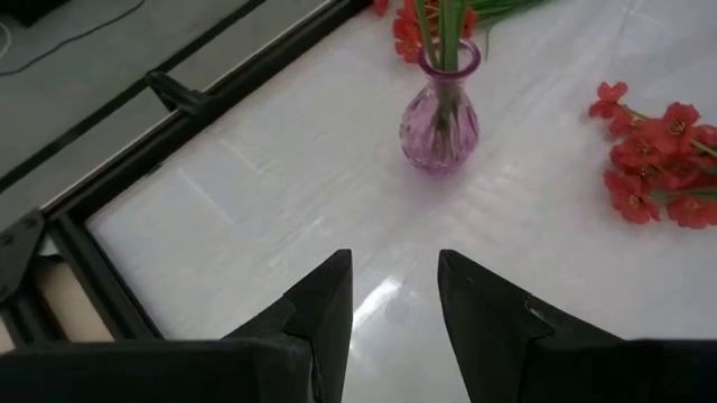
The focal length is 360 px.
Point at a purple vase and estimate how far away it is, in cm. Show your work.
Pixel: (439, 123)
Opposite edges: (408, 106), (472, 107)
Apparent size = √((472 − 408)² + (107 − 106)²) = 64 px
True size ≈ 4.5 cm
Depth = focal length × true size ÷ apparent size = 360 × 4.5 ÷ 64 = 25.3 cm
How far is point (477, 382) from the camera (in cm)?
7.9
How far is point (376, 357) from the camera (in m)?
0.247
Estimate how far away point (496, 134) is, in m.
0.318
